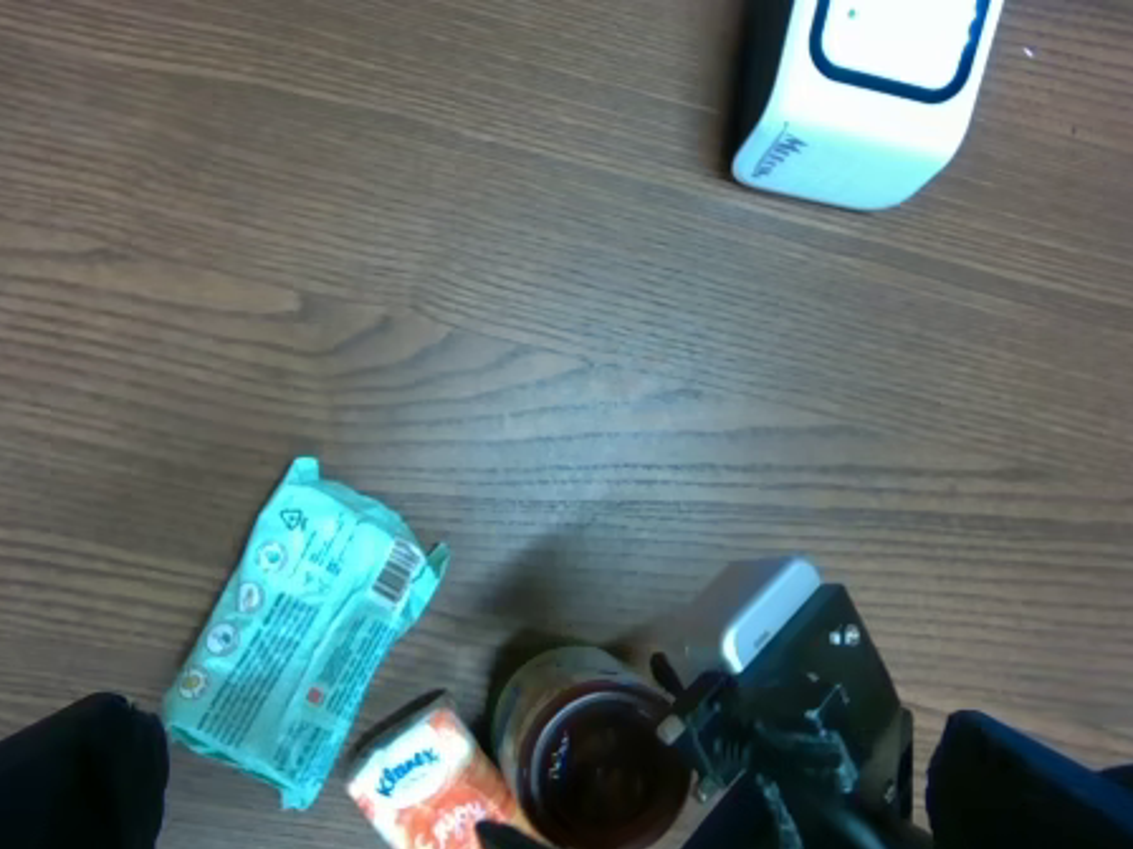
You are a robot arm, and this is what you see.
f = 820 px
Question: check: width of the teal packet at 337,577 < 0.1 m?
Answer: yes

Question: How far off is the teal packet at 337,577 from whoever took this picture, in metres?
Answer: Close to 0.335 m.

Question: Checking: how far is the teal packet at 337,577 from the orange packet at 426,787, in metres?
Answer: Somewhere around 0.091 m.

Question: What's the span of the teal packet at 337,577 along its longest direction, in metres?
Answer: around 0.114 m

